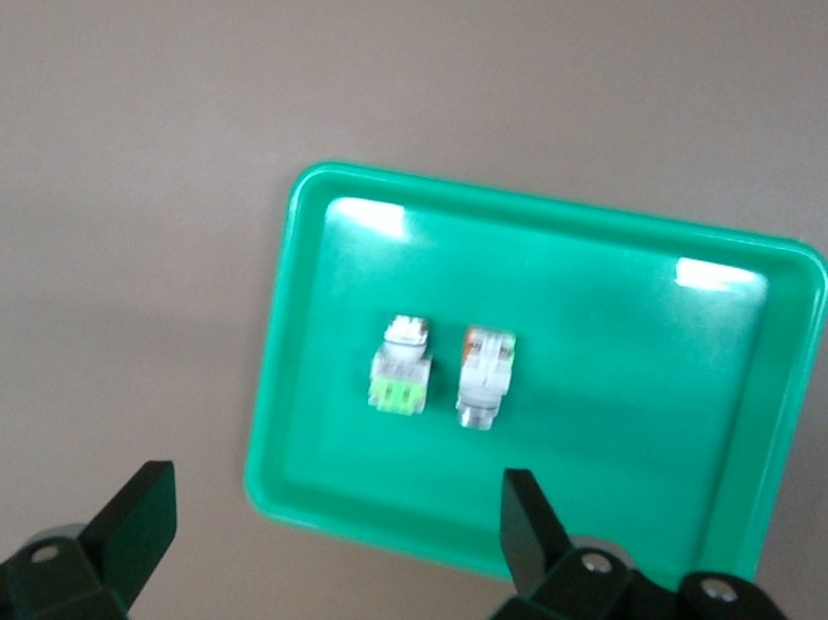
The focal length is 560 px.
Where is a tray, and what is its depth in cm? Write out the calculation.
Location: (599, 484)
Edges: (265, 344), (793, 434)
Apparent span = sqrt((793 - 265)**2 + (434 - 344)**2) = 536 px
Physical span ~ 34.1 cm
Depth = focal length * physical span / apparent span = 560 * 34.1 / 536 = 35.6 cm
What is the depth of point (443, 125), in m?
0.373
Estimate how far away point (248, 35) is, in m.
0.384
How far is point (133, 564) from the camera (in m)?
0.125
